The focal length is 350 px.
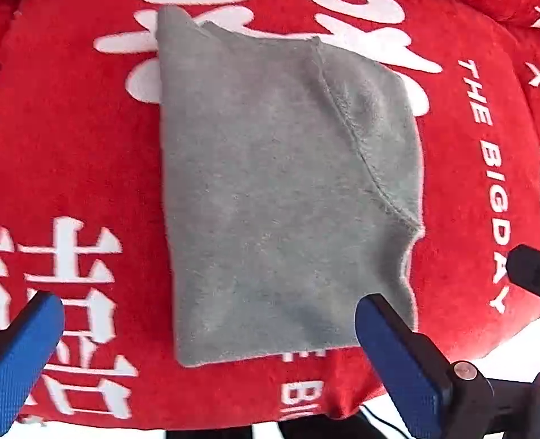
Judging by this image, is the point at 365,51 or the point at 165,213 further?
the point at 365,51

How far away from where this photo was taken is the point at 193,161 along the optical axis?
27.3 centimetres

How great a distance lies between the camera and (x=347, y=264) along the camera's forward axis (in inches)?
11.62

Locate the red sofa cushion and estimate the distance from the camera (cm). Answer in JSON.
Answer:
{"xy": [69, 158], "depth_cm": 27.1}

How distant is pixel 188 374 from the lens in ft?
0.937

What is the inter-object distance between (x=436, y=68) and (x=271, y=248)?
0.309m

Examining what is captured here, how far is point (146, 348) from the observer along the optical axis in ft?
0.904

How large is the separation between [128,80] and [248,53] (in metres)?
0.116

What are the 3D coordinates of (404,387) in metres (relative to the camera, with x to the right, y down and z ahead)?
(0.041, 0.048, 0.088)

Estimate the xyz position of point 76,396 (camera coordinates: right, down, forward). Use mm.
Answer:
(-176, 177, 267)

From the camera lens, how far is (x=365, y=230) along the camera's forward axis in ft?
0.986

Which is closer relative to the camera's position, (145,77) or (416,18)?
(145,77)

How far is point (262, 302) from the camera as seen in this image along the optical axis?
281 millimetres

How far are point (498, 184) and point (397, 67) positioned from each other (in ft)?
0.622

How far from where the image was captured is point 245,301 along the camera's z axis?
27.9 centimetres

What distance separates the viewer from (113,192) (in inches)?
10.87
